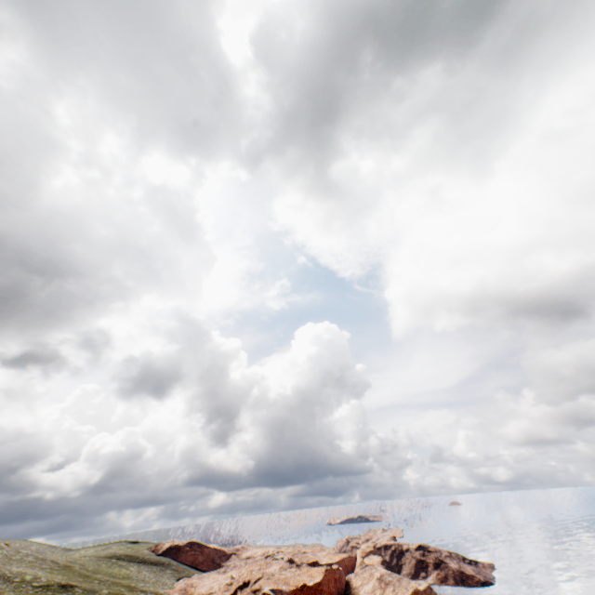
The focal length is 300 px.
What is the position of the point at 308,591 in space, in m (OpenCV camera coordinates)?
(2.47, 67.87, 68.62)

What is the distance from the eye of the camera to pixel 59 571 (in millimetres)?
62719

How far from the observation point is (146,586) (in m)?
68.4

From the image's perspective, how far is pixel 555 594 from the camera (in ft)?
260

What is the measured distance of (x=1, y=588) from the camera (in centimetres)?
4900

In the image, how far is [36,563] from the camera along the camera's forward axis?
6291cm

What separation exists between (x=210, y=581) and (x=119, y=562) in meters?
25.4

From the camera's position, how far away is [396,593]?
72750 mm

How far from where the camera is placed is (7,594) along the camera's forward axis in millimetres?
47938

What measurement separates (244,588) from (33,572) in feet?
144

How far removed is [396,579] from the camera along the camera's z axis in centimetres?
7744

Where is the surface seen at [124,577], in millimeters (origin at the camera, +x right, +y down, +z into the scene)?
(-41125, 66483, 70562)

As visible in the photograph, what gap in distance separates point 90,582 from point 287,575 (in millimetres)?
44554

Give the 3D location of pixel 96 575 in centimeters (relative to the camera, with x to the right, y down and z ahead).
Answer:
(-4584, 6320, 6775)

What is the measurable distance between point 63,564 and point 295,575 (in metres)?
54.1

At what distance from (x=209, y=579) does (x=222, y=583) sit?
18.6 feet

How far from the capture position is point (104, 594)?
5816 centimetres
